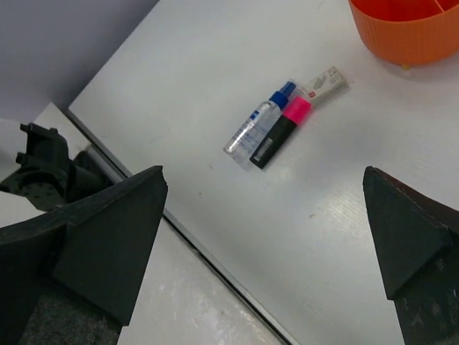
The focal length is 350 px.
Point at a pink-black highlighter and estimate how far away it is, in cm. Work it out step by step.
Location: (295, 113)
Edge pixels: (253, 164), (306, 100)
Span in the image = sqrt((306 - 253)^2 + (164 - 100)^2) = 83 px
Physical span: about 10.6 cm
Distance = focal length * physical span / span in the image = 350 * 10.6 / 83 = 44.7 cm
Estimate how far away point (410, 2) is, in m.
0.368
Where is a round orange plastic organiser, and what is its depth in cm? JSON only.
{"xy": [406, 14], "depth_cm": 38.6}
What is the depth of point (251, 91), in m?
0.509
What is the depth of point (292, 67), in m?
0.499
